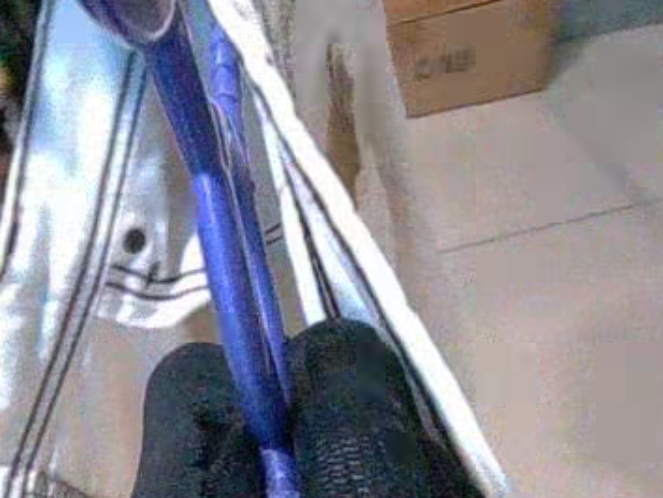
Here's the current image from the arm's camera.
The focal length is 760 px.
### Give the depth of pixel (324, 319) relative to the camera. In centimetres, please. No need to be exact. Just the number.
9

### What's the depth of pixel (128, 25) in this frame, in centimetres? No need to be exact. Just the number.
6

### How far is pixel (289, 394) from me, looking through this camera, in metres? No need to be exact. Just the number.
0.08

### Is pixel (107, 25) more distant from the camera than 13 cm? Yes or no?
No.

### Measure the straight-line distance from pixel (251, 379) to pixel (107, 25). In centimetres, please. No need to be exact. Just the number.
4

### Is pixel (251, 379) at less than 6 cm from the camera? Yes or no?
No.

